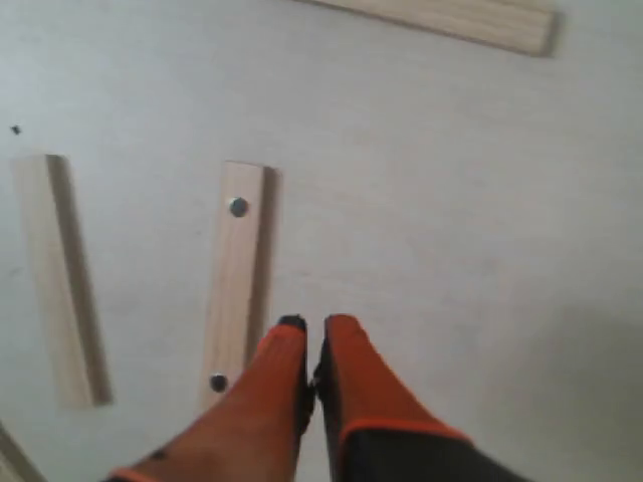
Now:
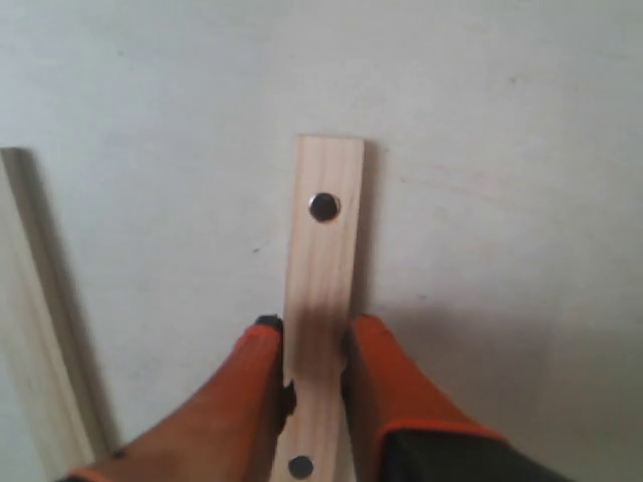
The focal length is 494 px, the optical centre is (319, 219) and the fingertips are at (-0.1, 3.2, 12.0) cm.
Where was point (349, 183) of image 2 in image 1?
[255, 193]
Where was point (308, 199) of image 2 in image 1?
[229, 201]
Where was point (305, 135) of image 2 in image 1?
[228, 160]
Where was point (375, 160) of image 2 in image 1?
[272, 178]
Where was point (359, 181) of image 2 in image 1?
[261, 193]
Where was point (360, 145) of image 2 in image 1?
[262, 169]
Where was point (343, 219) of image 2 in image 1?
[250, 216]
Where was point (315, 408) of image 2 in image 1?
[229, 339]
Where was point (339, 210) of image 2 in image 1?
[248, 209]
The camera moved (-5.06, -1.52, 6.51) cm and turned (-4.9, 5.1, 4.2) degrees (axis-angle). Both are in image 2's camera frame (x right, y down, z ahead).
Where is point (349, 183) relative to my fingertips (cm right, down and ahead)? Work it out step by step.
Same point in image 1: (255, 193)
Lens distortion: small
Without the rotation = (255, 193) rotated by (4.9, -5.1, -4.2) degrees = (206, 156)
Parallax in x = 206 - 349 = -143 px
Pixels from centre = 206 - 319 = -113 px
Depth = (focal length * move right - pixels from centre * move ahead) / parallax = (494 * (-5.06) - (-113) * 6.51) / (-143) = (-2499.64 - (-735.63)) / (-143) = -1764.01 / (-143) = 12.3 cm
Right of the camera = (x - centre x) * depth / focal length = (349 - 319) * 12.3 / 494 = 0.7 cm
Down from the camera = (y - centre y) * depth / focal length = (183 - 219) * 12.3 / 494 = -0.9 cm
Offset = (right, down, depth) - fingertips = (0.7, -0.9, 12.3) - (-0.1, 3.2, 12.0) = (0.8, -4.1, 0.3) cm
Is that point where the fingertips would close? no
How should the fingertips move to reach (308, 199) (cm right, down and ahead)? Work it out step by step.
Same point in image 1: (229, 201)
Lens distortion: small
Without the rotation = (229, 201) rotated by (4.9, -5.1, -4.2) degrees = (179, 166)
Parallax in x = 179 - 308 = -129 px
Pixels from centre = 179 - 319 = -140 px
Depth = (focal length * move right - pixels from centre * move ahead) / parallax = (494 * (-5.06) - (-140) * 6.51) / (-129) = (-2499.64 - (-911.4)) / (-129) = -1588.24 / (-129) = 12.3 cm
Right of the camera = (x - centre x) * depth / focal length = (308 - 319) * 12.3 / 494 = -0.3 cm
Down from the camera = (y - centre y) * depth / focal length = (199 - 219) * 12.3 / 494 = -0.5 cm
Offset = (right, down, depth) - fingertips = (-0.3, -0.5, 12.3) - (-0.1, 3.2, 12.0) = (-0.2, -3.7, 0.3) cm
Is that point where the fingertips would close? no
